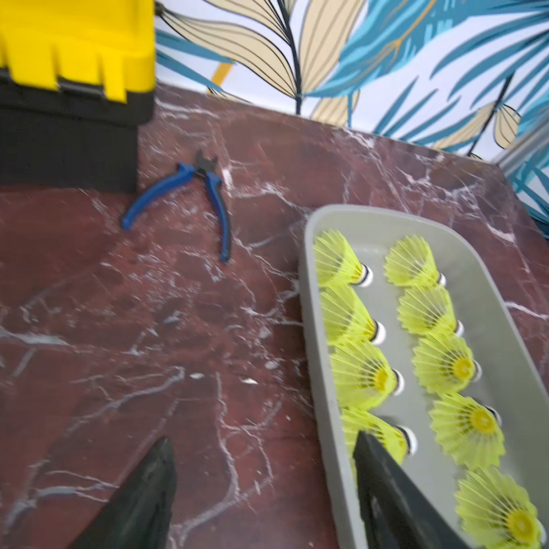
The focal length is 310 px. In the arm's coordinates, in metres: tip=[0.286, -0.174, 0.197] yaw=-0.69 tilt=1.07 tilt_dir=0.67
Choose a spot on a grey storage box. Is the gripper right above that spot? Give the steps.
Grey storage box: pixel (307, 294)
Going straight down, the gripper lands at: (180, 468)
Gap right in the image ≈ 0.099 m
Gap up in the image ≈ 0.140 m
Image right, in the arm's axes = (cos(yaw), sin(yaw)) = (cos(-0.69), sin(-0.69)) = (0.771, -0.637)
Image up, in the arm's axes = (-sin(yaw), cos(yaw)) = (0.637, 0.771)
Move = gap right · image right + gap up · image up = 0.099 · (0.771, -0.637) + 0.140 · (0.637, 0.771) = (0.166, 0.045) m
Goal = tip + move = (0.286, -0.174) + (0.166, 0.045) = (0.452, -0.129) m
Length of the move = √(0.166² + 0.045²) = 0.172 m
Lined up (within 0.02 m)? 0.172 ≥ 0.02, so no
